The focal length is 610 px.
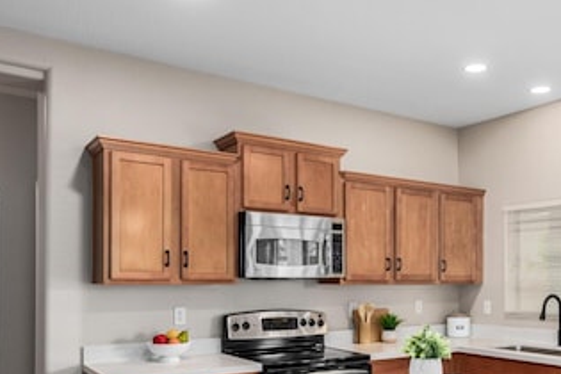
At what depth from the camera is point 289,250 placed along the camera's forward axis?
4.12 meters

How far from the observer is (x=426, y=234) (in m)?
4.75

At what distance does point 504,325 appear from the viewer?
469 cm

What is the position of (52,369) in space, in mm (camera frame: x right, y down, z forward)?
(-1273, 1054, 3647)

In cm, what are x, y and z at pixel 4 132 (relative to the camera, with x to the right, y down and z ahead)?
(-199, -36, 503)

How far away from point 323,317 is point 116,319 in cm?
141

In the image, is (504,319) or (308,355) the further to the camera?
(504,319)

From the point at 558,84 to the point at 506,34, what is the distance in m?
0.99

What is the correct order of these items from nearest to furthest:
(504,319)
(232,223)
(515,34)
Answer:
(515,34), (232,223), (504,319)

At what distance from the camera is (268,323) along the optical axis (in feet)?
13.7

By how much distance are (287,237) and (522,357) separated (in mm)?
1765

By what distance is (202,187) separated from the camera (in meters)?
3.91

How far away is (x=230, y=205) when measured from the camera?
3.99 meters

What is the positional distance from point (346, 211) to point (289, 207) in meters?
0.53

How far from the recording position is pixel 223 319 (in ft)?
13.5

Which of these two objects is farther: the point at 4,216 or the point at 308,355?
the point at 4,216

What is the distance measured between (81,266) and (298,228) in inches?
52.7

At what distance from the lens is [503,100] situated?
4512 millimetres

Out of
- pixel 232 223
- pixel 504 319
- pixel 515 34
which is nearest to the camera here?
pixel 515 34

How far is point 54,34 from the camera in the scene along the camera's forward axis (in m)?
3.82

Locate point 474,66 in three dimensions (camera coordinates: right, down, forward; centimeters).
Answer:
(125, -78, 387)

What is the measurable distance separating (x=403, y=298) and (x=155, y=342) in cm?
213

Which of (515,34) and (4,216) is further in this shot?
(4,216)
